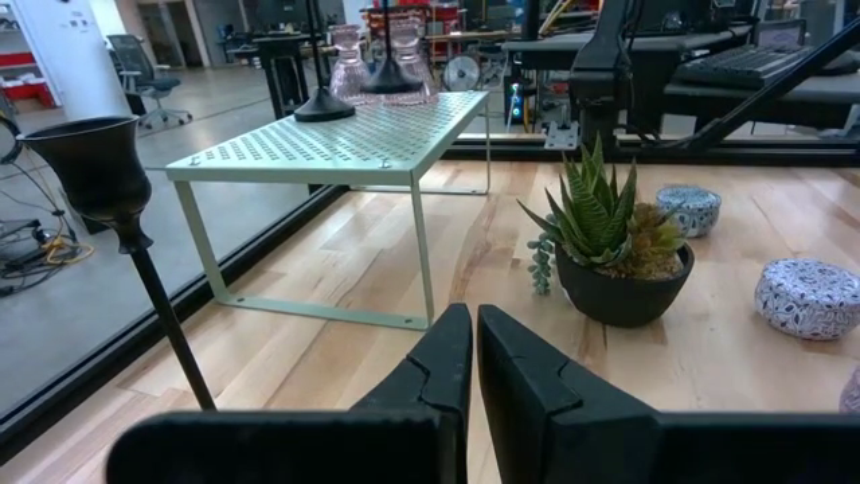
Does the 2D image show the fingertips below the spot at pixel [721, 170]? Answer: yes
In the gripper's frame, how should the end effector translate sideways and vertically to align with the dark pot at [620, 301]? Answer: 5.2 in to the right; 3.9 in down
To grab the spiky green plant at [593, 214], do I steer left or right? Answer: right
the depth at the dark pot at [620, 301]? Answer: 13.0 in
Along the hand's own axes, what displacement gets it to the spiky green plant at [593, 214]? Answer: 4.3 in to the right; 1.4 in down; 8.7 in forward
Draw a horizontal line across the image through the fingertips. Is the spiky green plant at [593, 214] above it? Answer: yes
